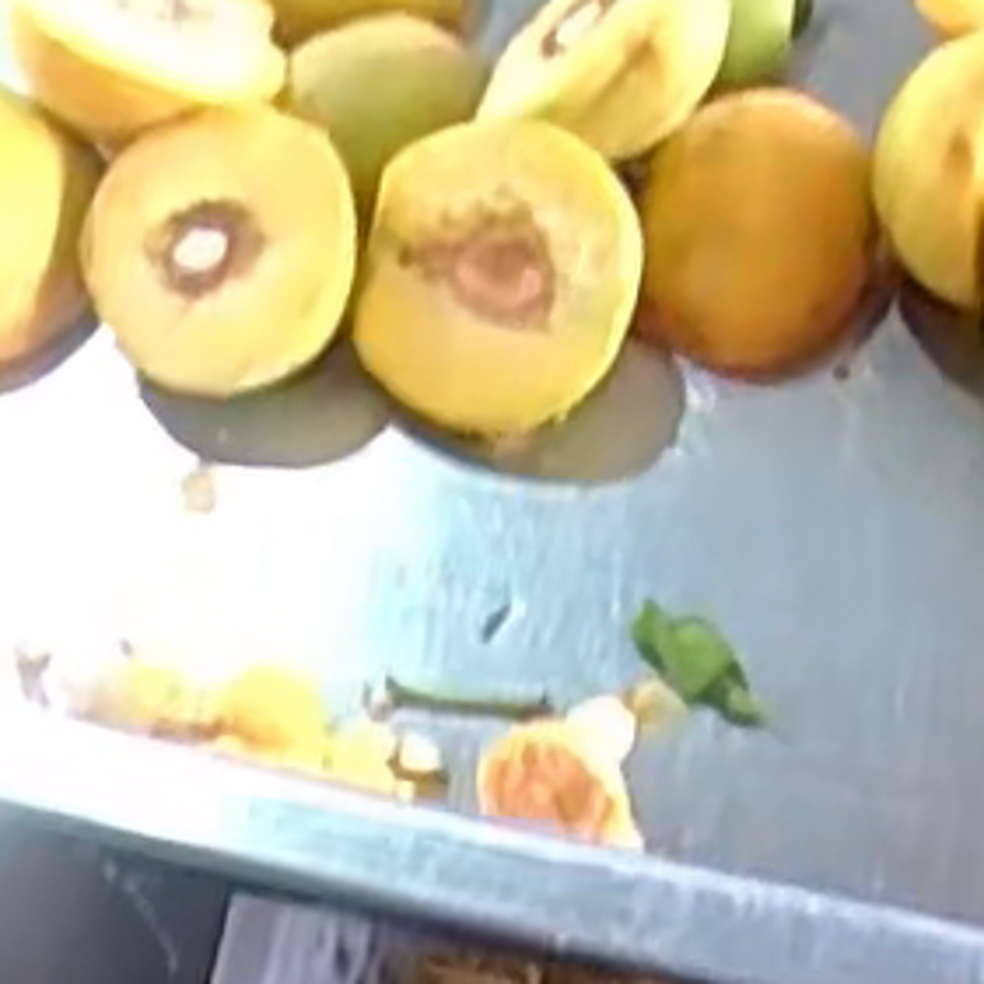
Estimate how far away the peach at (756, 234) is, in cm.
48.9
